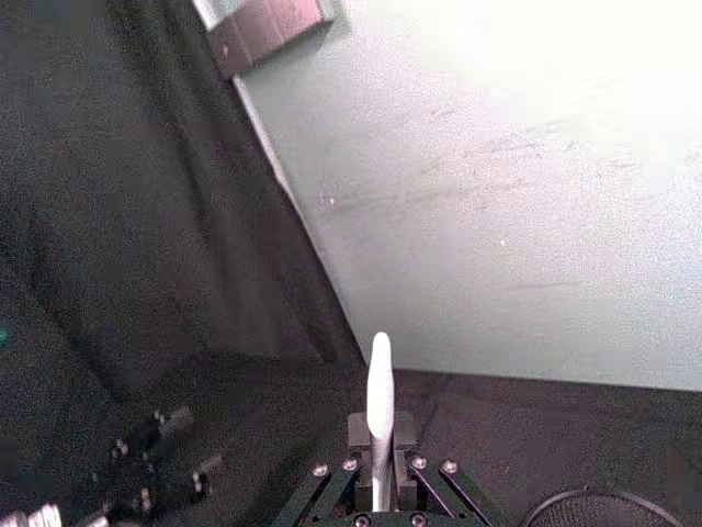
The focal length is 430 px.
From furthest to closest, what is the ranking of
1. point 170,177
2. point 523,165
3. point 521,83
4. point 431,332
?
point 431,332 → point 170,177 → point 523,165 → point 521,83

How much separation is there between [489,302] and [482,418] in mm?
404

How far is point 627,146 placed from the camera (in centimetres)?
58.9

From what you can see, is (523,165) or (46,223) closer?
(523,165)

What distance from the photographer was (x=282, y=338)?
3.302 feet

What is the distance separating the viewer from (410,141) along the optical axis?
75.2cm

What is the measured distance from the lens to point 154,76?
0.80 m

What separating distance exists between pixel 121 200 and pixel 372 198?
470mm

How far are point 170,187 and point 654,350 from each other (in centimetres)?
91.1

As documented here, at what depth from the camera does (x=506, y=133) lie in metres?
0.66

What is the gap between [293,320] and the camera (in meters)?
1.01

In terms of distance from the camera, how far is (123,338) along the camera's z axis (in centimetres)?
81.6

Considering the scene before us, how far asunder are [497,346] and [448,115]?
46.0 centimetres

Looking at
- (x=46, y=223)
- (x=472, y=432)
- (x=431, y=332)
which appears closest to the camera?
(x=472, y=432)

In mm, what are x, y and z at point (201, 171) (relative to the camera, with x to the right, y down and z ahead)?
(-299, -186, 866)

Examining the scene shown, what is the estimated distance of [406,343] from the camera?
3.262ft

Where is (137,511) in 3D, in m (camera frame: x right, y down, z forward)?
(-0.183, 0.213, 0.368)

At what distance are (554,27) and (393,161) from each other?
1.049 feet

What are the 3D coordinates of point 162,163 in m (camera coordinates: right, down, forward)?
(-0.360, -0.194, 0.826)

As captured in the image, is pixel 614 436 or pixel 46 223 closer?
pixel 614 436

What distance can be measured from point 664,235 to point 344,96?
554 millimetres

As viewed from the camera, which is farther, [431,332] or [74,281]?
[431,332]

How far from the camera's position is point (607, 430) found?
389 mm
